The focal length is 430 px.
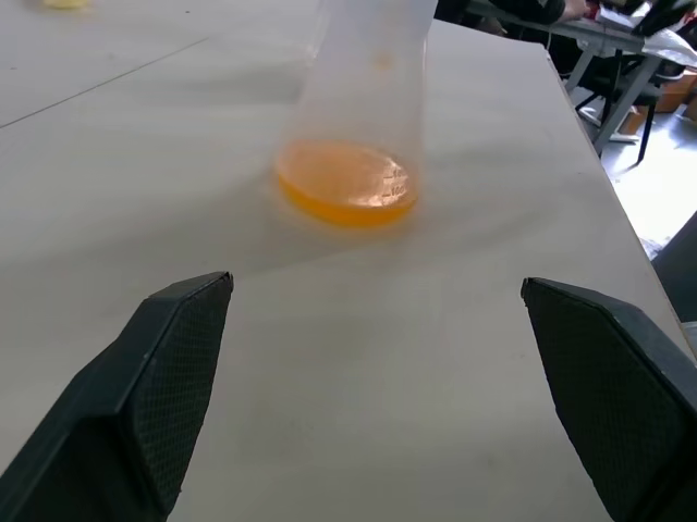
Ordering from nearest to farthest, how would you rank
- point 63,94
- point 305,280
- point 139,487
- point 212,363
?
point 139,487, point 212,363, point 305,280, point 63,94

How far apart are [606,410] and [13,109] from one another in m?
0.33

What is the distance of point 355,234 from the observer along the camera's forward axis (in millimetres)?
218

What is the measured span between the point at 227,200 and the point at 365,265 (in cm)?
8.0

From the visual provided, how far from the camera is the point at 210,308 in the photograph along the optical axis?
0.09 m

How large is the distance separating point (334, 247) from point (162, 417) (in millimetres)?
147

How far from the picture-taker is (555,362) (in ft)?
0.28

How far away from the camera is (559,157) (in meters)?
0.36

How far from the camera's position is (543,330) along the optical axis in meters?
0.09

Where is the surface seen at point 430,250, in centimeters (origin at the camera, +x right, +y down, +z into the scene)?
(4.1, -0.6, 21.9)

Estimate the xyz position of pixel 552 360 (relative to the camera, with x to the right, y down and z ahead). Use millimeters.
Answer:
(42, 21, 88)

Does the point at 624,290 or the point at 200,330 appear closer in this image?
the point at 200,330

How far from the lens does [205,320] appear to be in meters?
0.08

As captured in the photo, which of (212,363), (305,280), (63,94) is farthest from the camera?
(63,94)

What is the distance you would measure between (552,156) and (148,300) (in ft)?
1.18

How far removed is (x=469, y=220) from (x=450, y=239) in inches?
1.07

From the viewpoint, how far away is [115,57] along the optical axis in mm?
348

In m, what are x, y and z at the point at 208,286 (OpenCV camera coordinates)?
(-0.029, 0.005, 0.087)

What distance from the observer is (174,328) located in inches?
2.72

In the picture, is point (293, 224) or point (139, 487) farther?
point (293, 224)

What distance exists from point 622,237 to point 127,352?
0.29 metres

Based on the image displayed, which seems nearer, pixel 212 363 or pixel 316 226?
pixel 212 363

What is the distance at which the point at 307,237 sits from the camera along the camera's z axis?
8.23 inches
